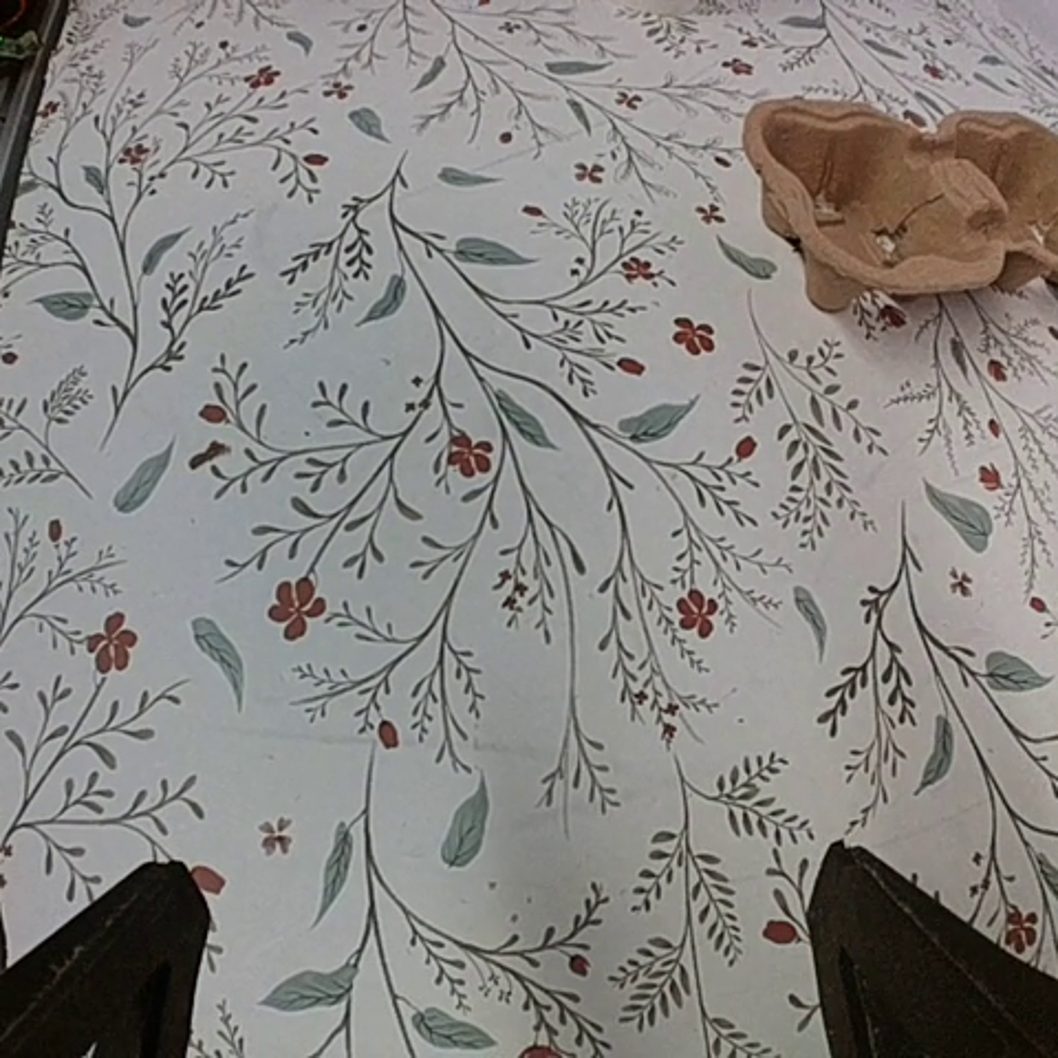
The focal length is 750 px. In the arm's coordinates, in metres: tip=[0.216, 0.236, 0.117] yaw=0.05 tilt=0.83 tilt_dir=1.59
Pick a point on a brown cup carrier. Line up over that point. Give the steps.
Brown cup carrier: pixel (902, 210)
Where the gripper would land: (489, 864)
Offset right in the image ~ 0.181 m
Offset up in the image ~ 0.240 m
Image right, in the arm's axes = (cos(yaw), sin(yaw)) = (cos(0.05), sin(0.05)) = (0.999, 0.050)
Image up, in the arm's axes = (-sin(yaw), cos(yaw)) = (-0.050, 0.999)
Move = offset right * image right + offset up * image up = 0.181 * (0.999, 0.050) + 0.240 * (-0.050, 0.999) = (0.169, 0.249) m
New position = tip + move = (0.216, 0.236) + (0.169, 0.249) = (0.385, 0.485) m
Length of the move = sqrt(0.169**2 + 0.249**2) = 0.301 m
Lined up before moving (within 0.02 m)? 0.301 >= 0.02, so no
